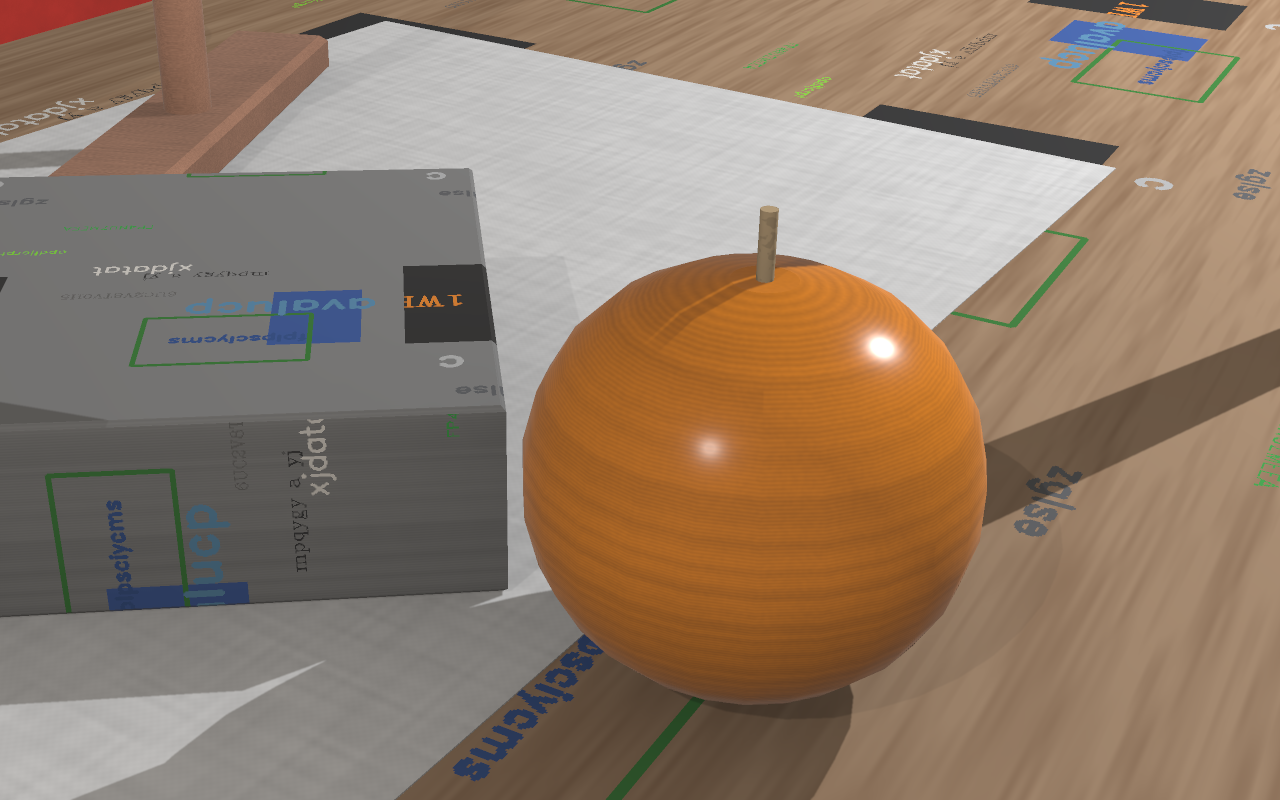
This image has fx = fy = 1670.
Out of pixel [587, 74] and pixel [953, 544], the one further from the camera is pixel [587, 74].
Pixel [125, 752] lies at roughly twenty-three centimetres from the camera.
The photo places pixel [68, 523] at a depth of twenty-five centimetres.
